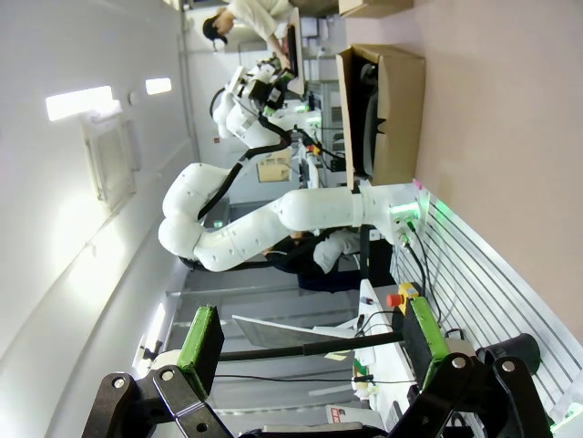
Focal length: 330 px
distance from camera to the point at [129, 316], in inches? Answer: 114.0 in
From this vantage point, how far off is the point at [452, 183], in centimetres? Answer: 46.0 cm
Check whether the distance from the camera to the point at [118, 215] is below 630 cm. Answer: yes
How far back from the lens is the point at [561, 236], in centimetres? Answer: 24.4 cm
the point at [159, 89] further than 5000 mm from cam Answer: no
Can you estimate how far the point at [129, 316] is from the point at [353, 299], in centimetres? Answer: 237.8 cm
